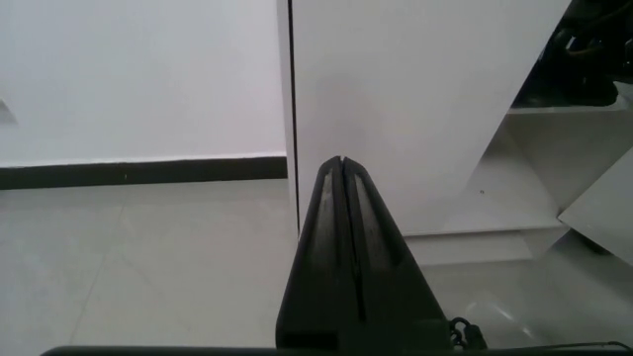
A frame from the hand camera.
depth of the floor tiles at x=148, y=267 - 69 cm
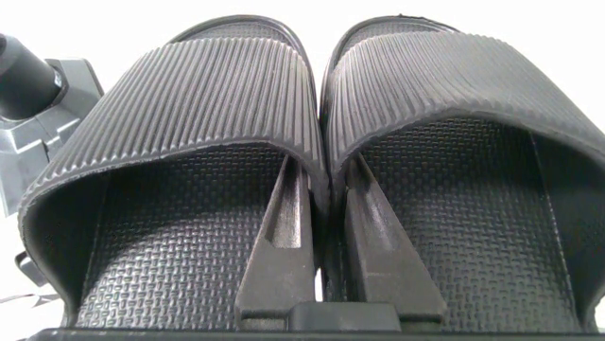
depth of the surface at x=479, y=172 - 12 cm
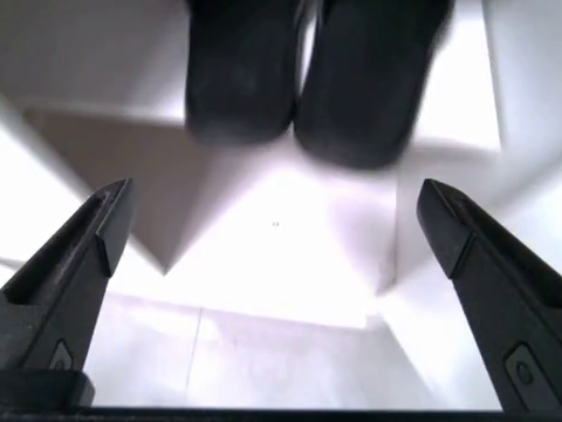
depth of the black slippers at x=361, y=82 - 26 cm
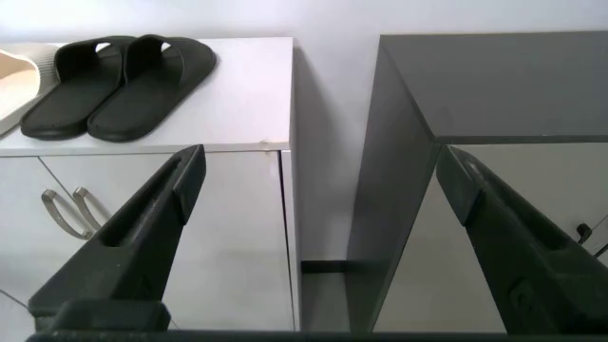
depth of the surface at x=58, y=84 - 44 cm
